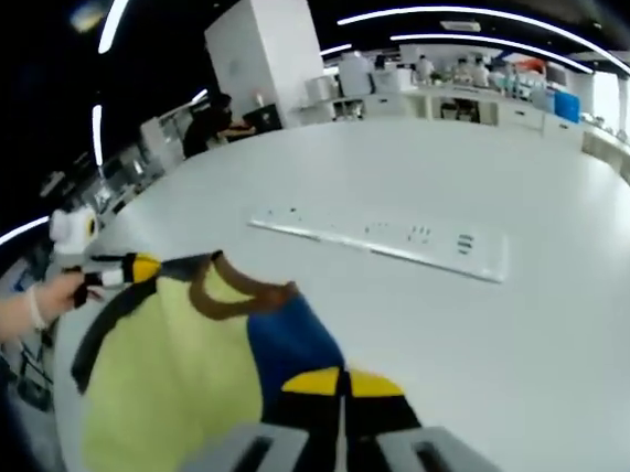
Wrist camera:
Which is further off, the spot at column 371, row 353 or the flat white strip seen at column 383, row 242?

The flat white strip seen at column 383, row 242.

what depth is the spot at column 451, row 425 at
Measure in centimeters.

I'd say 7.7 cm.

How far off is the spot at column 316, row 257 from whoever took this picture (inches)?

Maybe 8.6 in.

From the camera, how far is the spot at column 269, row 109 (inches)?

88.3 in.

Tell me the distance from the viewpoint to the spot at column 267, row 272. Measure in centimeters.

21.9 cm from the camera.

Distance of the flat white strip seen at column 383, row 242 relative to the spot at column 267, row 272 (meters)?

Roughly 0.114 m.

